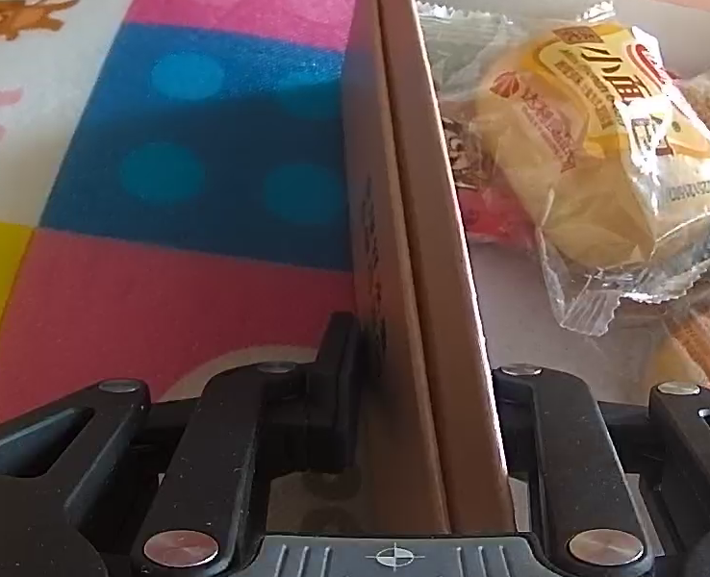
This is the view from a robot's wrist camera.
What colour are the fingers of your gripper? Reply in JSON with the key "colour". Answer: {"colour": "black"}
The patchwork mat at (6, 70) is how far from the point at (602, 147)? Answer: about 18.6 centimeters
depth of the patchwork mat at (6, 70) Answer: about 21.1 centimeters
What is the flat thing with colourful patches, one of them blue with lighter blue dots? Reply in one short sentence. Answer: It is a colourful patchwork mat or cloth.
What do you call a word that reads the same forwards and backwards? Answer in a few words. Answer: A palindrome
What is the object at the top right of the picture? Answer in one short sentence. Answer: It is a packaged bread roll in a clear plastic wrapper.
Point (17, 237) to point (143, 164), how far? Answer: about 4.2 centimeters
